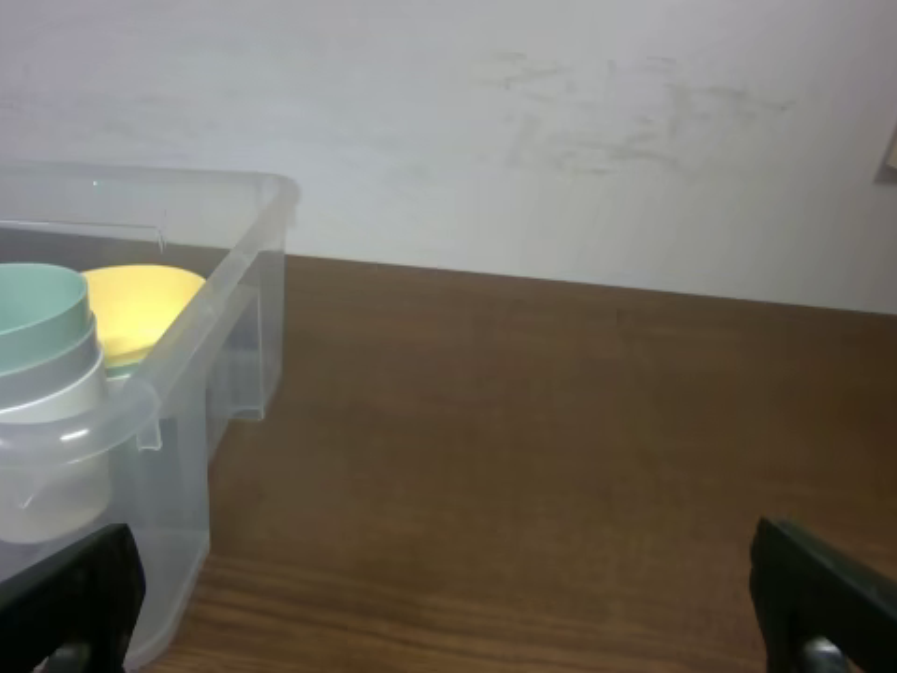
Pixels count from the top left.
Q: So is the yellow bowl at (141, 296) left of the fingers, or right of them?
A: Left
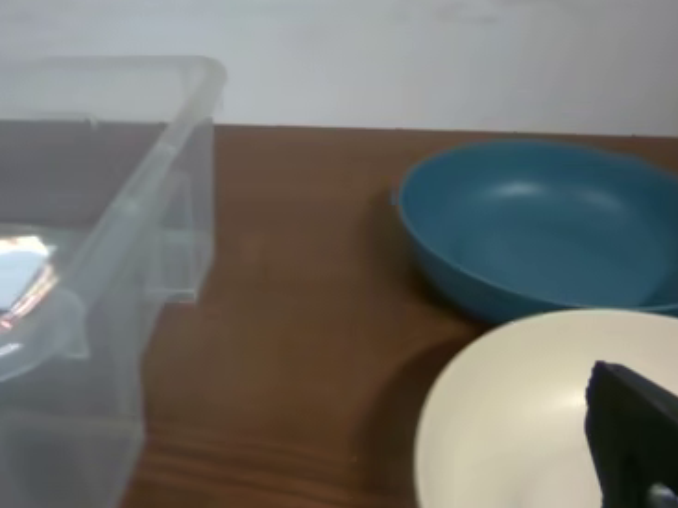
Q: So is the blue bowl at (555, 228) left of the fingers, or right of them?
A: Right
